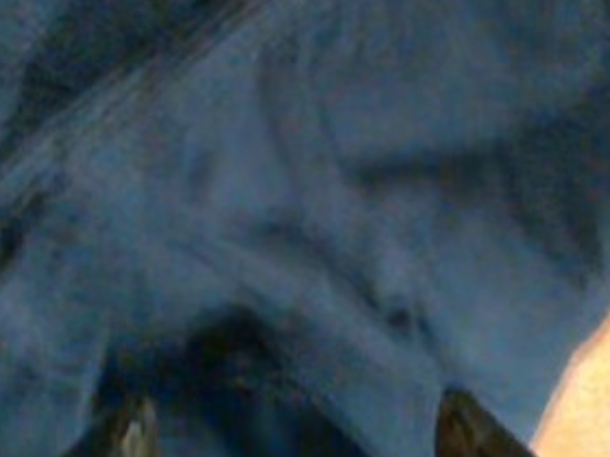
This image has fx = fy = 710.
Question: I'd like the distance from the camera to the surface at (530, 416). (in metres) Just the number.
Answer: 0.327

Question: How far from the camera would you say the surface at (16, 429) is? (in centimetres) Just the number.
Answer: 24.0

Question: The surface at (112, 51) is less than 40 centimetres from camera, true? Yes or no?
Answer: yes

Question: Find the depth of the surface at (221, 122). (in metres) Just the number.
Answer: 0.247

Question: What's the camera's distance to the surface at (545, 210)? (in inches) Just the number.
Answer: 12.1

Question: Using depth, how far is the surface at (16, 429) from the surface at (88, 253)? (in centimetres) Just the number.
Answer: 6.3

